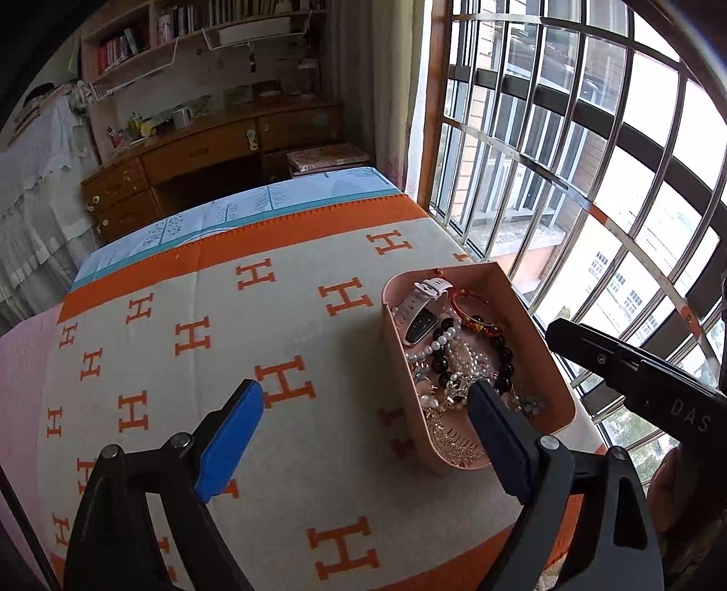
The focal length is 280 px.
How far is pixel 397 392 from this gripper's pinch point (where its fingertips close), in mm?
109

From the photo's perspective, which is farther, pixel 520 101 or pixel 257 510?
pixel 520 101

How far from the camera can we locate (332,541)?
0.149 meters

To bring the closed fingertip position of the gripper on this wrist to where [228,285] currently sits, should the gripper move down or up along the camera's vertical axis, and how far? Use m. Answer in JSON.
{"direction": "up", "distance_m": 0.062}

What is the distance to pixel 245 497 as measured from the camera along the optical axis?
0.545 ft

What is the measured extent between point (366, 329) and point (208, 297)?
0.190 metres

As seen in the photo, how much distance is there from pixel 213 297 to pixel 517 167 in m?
0.717

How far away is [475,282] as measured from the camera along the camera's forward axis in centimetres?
27.6

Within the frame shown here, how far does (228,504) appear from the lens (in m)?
0.160

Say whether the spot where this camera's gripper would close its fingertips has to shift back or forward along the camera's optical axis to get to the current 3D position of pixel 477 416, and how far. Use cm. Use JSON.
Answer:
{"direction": "back", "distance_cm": 3.7}

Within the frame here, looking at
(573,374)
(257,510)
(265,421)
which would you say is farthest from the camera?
(573,374)

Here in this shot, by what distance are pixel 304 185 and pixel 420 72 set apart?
413 millimetres

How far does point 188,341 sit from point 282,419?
0.140 m

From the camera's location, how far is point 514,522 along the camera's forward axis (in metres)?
0.148

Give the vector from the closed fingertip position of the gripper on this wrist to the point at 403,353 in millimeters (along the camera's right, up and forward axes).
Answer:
(30, 3, 67)

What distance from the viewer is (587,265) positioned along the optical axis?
1.493 ft

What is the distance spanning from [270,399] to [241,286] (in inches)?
5.81

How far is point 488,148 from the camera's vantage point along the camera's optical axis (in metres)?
0.636

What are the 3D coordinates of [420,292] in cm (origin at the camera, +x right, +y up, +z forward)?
(4.7, 1.3, 22.0)

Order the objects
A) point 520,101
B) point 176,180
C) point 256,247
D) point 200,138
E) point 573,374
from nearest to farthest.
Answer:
point 256,247 → point 520,101 → point 573,374 → point 200,138 → point 176,180

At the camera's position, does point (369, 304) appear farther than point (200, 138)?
No

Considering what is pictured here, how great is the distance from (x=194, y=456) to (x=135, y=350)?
0.920ft

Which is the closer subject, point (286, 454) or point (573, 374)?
point (286, 454)

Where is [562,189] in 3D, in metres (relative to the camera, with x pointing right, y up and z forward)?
(0.434, 0.256, 0.449)

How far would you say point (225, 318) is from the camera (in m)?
0.276

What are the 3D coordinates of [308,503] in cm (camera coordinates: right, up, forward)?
(-3.9, -14.5, 16.8)

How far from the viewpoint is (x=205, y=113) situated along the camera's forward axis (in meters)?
1.013
